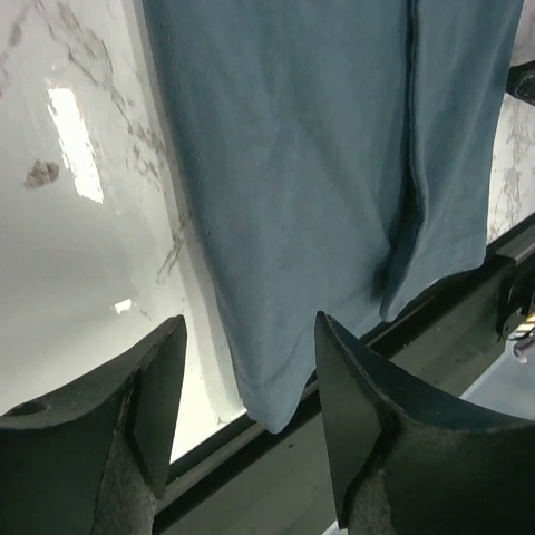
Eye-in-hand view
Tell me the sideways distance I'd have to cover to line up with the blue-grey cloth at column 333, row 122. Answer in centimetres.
right by 3.7 cm

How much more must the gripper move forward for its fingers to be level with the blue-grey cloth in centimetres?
8.8 cm

